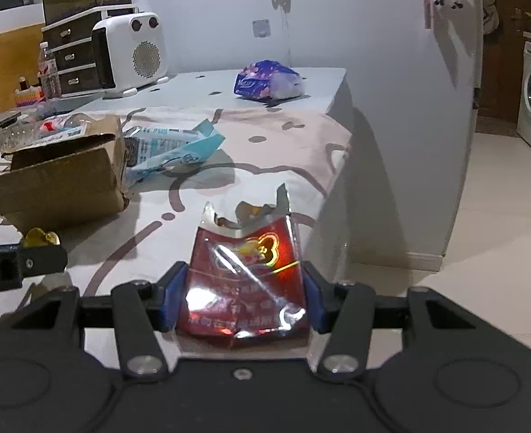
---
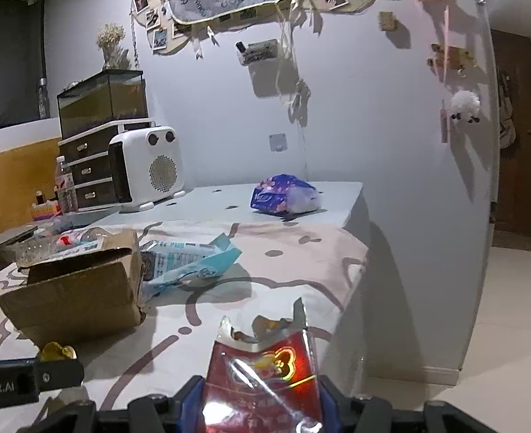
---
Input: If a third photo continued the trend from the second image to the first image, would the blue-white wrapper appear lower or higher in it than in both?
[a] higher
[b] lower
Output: a
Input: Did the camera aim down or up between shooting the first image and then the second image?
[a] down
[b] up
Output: b
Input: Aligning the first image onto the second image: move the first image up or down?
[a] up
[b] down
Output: b
